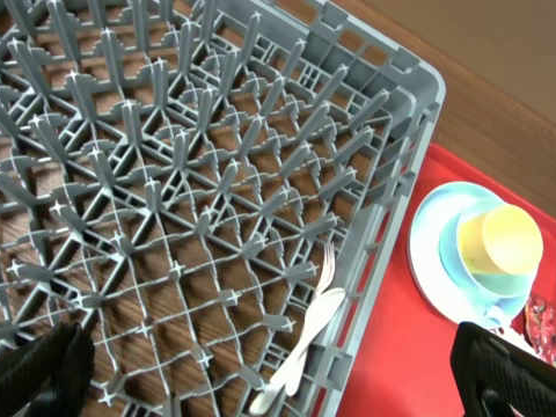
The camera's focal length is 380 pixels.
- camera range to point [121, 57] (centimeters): 38.6
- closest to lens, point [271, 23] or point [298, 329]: point [298, 329]
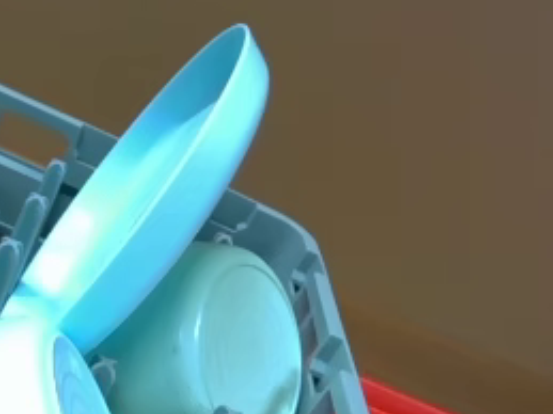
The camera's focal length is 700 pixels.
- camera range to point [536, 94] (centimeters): 62.5
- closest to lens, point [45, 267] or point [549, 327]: point [45, 267]
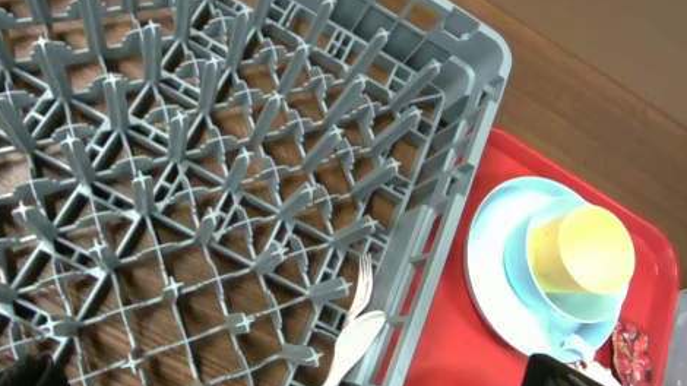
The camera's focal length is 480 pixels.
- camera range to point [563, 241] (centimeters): 40.9
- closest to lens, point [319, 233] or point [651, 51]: point [319, 233]
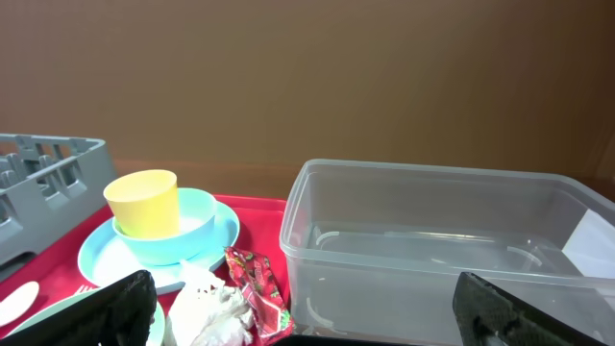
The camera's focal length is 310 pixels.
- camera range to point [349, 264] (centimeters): 22.1
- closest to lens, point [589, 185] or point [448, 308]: point [448, 308]
